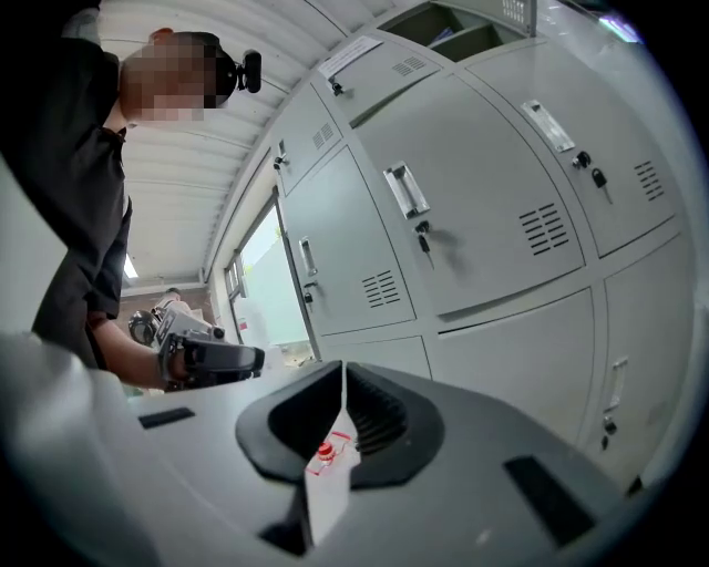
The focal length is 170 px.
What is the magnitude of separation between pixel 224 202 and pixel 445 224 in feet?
9.22

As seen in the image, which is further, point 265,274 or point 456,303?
point 265,274

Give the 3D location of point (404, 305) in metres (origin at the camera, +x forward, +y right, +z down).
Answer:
(0.293, 0.101, 0.043)

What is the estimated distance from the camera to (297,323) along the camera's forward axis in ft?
5.83

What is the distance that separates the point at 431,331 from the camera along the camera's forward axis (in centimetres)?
26.6

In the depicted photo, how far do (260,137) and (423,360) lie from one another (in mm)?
2139

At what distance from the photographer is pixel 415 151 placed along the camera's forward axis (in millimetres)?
241

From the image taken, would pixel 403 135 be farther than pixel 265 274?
No

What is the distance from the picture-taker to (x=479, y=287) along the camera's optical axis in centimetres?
21.1

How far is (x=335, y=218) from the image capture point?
374mm

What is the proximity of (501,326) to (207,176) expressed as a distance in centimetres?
264.3

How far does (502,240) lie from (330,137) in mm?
450

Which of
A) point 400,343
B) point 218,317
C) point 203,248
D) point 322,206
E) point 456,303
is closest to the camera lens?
point 456,303

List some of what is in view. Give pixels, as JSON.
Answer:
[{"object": "pale strip", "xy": [356, 50]}]

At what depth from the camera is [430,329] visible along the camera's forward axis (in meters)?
0.27

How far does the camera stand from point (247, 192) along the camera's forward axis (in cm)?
170.3

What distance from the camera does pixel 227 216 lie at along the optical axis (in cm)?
203.0

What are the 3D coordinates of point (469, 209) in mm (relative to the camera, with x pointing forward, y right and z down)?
(208, 180, -107)
